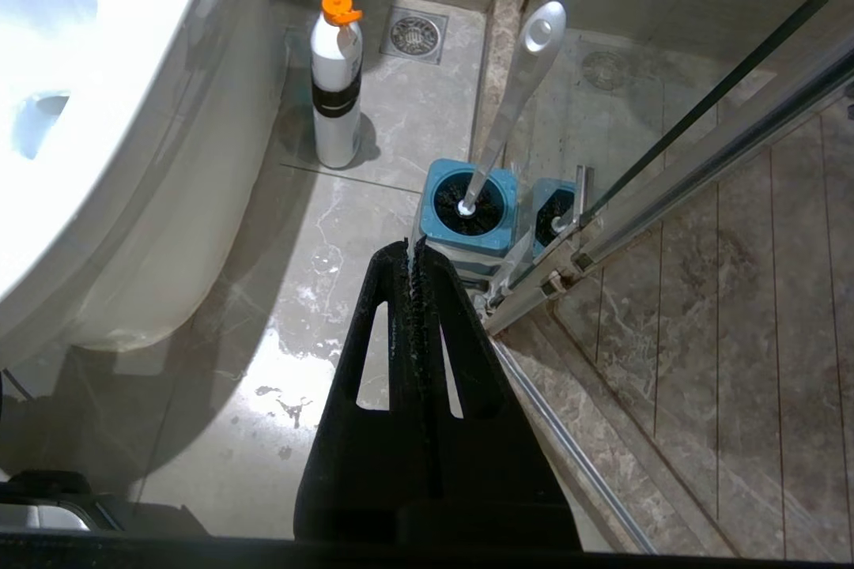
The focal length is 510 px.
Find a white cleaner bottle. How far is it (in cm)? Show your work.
Pixel: (335, 96)
Edges: (311, 84), (361, 84)
Size in pixels = 361 - 311 = 50 px
Actual size: about 6.0 cm
Distance from the camera = focal length * actual size / size in pixels = 510 * 6.0 / 50 = 61.2 cm
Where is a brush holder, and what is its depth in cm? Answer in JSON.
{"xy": [470, 207], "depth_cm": 55.6}
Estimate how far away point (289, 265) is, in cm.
71.5
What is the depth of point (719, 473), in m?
0.641
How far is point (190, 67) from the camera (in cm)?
36.9
